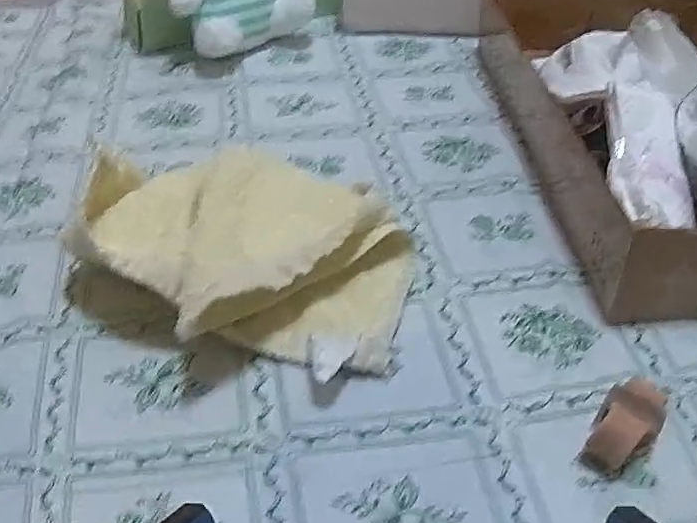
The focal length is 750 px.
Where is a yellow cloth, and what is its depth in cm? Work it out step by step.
Position in the image: (283, 262)
Endpoints: (79, 205), (404, 296)
Apparent size = sqrt((404 - 79)^2 + (296 - 205)^2) = 337 px
Actual size: about 17.5 cm
Distance from the camera = focal length * actual size / apparent size = 750 * 17.5 / 337 = 38.9 cm
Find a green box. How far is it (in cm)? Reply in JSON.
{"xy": [150, 23], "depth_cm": 57.2}
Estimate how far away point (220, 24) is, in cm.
54.2
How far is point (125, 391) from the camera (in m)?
0.34
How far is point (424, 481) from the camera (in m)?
0.32
